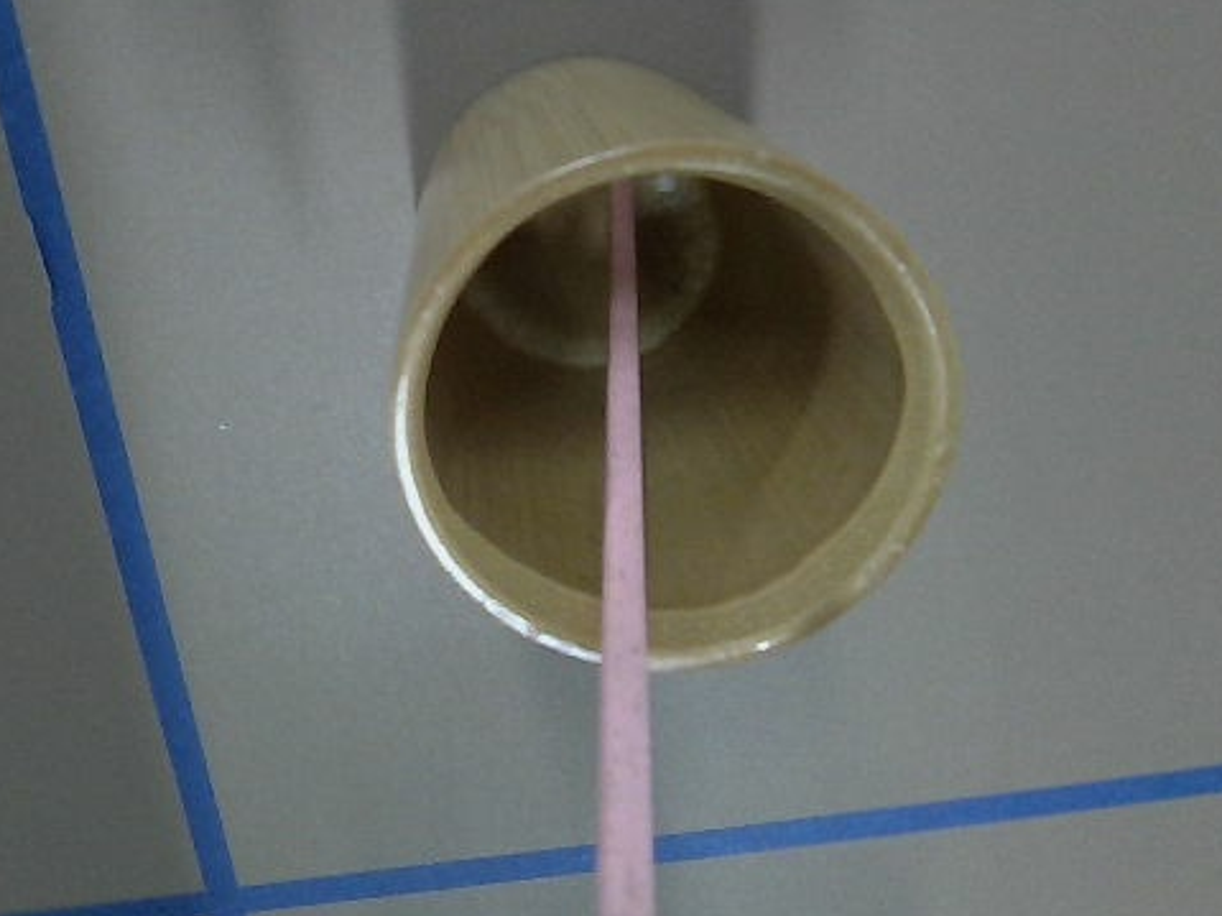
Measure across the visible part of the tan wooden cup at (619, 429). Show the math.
True size: about 7.4 cm
Opposite edges: (495, 616), (796, 164)
Apparent size = sqrt((796 - 495)^2 + (616 - 164)^2) = 543 px
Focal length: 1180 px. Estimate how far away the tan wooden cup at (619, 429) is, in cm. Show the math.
Depth = focal length * true size / apparent size = 1180 * 7.4 / 543 = 16.1 cm
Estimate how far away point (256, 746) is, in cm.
33.8
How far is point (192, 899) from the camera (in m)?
0.36
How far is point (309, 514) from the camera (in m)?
0.31
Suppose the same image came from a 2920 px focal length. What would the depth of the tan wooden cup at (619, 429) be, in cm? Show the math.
Depth = focal length * true size / apparent size = 2920 * 7.4 / 543 = 39.8 cm
